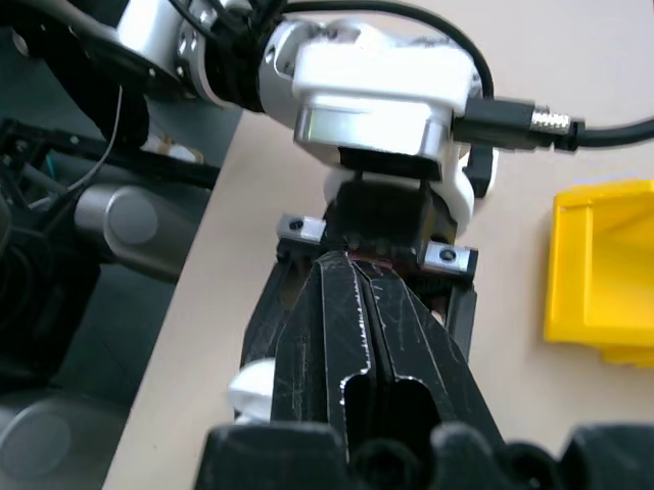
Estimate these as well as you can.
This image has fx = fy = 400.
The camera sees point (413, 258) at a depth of 5.4 inches.
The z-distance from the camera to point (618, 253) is 10.9 inches.
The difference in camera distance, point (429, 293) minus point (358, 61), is 1.9 inches.
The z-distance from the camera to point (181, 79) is 9.6 inches.
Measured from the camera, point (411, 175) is 5.3 inches away.
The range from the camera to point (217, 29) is 8.7 inches.
